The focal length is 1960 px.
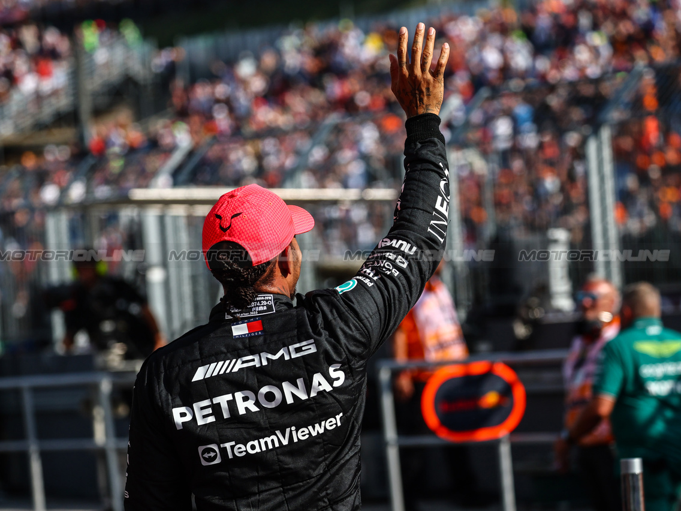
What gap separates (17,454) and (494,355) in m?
8.28

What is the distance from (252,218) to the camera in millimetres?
4284

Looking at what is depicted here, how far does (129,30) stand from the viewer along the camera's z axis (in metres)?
51.4

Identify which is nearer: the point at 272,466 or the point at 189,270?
the point at 272,466

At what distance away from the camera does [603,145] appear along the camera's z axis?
50.7 feet

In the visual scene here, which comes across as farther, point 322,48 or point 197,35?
point 197,35

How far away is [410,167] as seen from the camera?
4544mm

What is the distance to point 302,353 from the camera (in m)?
4.18

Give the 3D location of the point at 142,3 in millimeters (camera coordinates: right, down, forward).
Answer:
(-5464, -6957, 54226)

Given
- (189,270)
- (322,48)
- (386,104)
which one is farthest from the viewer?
(322,48)

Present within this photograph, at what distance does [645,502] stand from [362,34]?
32586 mm

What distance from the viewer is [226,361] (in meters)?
4.20

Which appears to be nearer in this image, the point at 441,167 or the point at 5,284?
the point at 441,167

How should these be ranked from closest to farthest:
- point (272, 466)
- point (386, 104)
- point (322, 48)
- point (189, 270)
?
1. point (272, 466)
2. point (189, 270)
3. point (386, 104)
4. point (322, 48)

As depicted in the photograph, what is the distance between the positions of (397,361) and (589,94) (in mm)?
3477

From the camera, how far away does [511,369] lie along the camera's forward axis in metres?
13.1

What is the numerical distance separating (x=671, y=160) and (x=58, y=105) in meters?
31.1

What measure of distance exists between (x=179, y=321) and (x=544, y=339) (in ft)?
12.9

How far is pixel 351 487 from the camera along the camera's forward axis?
4317mm

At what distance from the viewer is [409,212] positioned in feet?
14.6

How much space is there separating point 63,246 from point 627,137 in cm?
636

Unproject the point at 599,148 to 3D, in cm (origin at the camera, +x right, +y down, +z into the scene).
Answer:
(204, -84, 1547)

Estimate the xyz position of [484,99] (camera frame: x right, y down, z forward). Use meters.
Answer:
(1.23, -1.34, 16.85)
